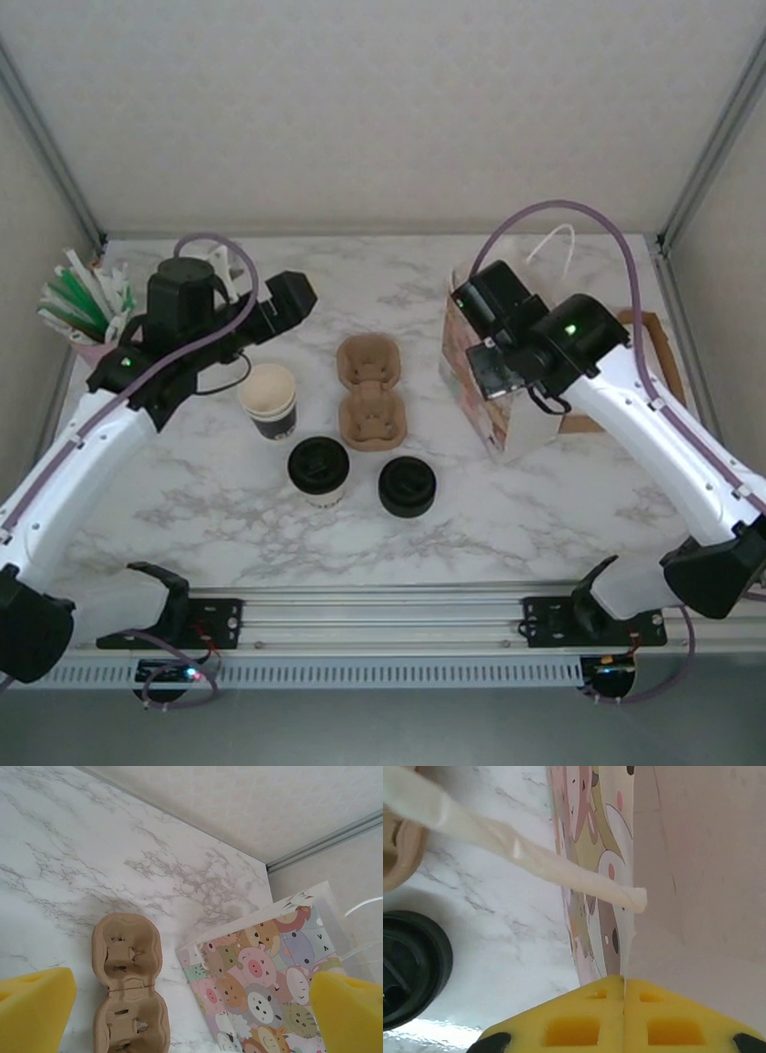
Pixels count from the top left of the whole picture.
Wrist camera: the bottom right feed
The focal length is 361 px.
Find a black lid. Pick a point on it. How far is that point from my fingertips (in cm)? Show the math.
Where the fingertips would meet: pixel (623, 996), depth ~ 9.3 cm
Black lid: pixel (384, 969), depth ~ 26.6 cm
Ahead = object depth - fingertip depth = 26.6 - 9.3 = 17.3 cm
Right of the fingertips ~ -17.8 cm
Down from the fingertips ~ 4.8 cm
Total distance = sqrt(ahead**2 + right**2 + down**2) = sqrt(17.3**2 + (-17.8)**2 + 4.8**2) = 25.3 cm
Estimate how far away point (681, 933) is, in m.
0.34
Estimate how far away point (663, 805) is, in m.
0.33
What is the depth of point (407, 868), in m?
0.27
